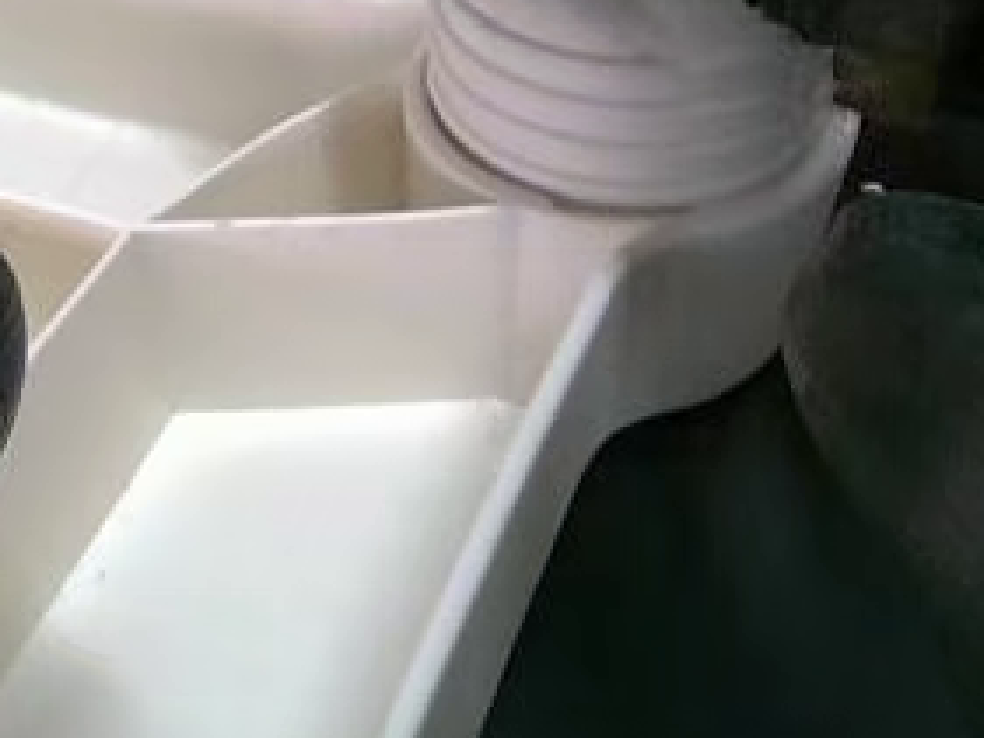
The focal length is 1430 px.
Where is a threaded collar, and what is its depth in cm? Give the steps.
Pixel: (607, 103)
Endpoints: (423, 62), (824, 126)
Size in the image = √((824 − 423)² + (126 − 62)²) = 406 px
Real size ≈ 4.2 cm
Distance from the camera = focal length × real size / size in the image = 1430 × 4.2 / 406 = 14.8 cm
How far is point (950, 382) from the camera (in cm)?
7.9
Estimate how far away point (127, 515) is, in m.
0.15
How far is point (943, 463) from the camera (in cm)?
8.2
